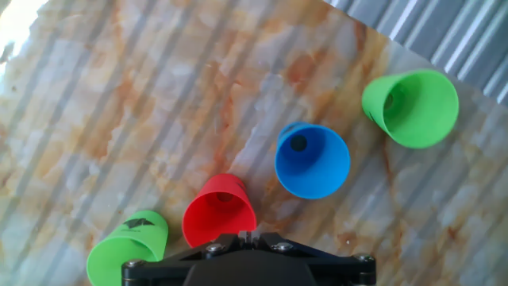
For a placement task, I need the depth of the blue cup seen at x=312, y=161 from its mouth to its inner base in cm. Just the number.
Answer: 9.2
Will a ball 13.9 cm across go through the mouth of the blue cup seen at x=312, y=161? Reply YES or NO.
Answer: NO
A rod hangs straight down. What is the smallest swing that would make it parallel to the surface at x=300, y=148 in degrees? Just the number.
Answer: 87
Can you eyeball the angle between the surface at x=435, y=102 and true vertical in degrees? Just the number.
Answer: 5
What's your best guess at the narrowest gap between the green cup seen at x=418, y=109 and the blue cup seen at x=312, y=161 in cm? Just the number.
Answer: 3.6
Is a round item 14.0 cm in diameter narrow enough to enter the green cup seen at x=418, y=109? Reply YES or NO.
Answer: NO
